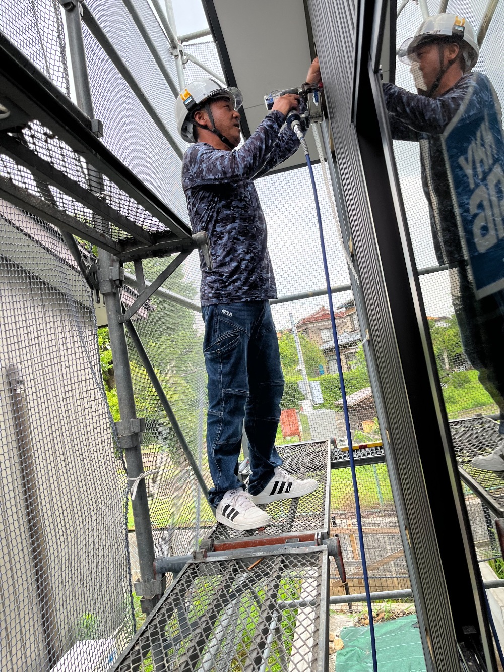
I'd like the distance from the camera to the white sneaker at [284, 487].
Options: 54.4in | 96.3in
96.3in

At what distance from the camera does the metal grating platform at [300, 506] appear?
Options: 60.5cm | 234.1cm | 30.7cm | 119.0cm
234.1cm

